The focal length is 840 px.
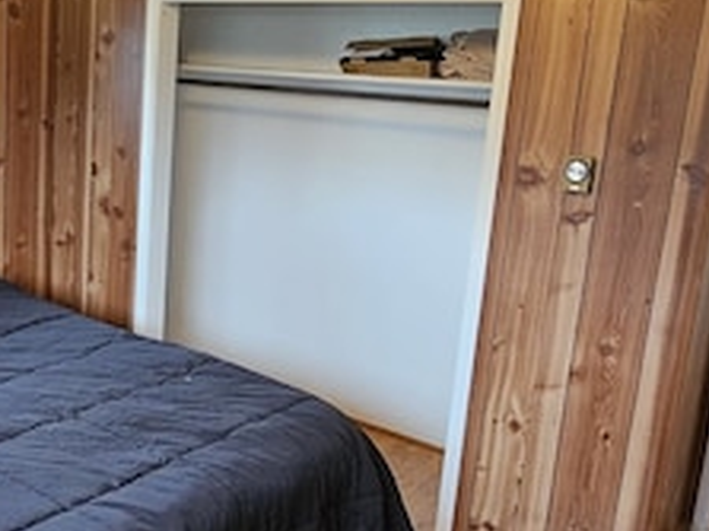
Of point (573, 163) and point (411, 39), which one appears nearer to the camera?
point (573, 163)

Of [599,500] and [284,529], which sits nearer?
[284,529]

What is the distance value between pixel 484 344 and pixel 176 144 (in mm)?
1928

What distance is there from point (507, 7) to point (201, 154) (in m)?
1.83

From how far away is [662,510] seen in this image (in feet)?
9.21

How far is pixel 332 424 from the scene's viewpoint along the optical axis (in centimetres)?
226

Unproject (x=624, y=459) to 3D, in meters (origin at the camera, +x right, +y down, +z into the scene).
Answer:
(0.76, 0.56, 2.64)

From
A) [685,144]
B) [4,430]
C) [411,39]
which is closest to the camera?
[4,430]

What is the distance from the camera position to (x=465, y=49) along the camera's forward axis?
310 centimetres

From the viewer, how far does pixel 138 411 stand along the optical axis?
212cm

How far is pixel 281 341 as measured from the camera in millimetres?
3996

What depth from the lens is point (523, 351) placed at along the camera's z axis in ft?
8.96

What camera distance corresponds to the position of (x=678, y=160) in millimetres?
2434

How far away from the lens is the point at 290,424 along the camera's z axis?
7.13ft

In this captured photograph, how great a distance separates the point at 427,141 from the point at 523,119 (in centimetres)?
90

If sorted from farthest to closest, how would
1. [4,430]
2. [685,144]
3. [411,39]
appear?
[411,39] → [685,144] → [4,430]

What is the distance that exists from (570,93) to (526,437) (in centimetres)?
105

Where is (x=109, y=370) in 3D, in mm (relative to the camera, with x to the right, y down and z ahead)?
(-718, 305, 2367)

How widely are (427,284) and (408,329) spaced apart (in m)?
0.22

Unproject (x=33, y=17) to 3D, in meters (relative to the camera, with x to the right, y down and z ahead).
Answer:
(-1.36, -1.04, 3.36)

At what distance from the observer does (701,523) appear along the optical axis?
334cm

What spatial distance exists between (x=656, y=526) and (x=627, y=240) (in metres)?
0.89

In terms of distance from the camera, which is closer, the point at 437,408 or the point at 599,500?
the point at 599,500
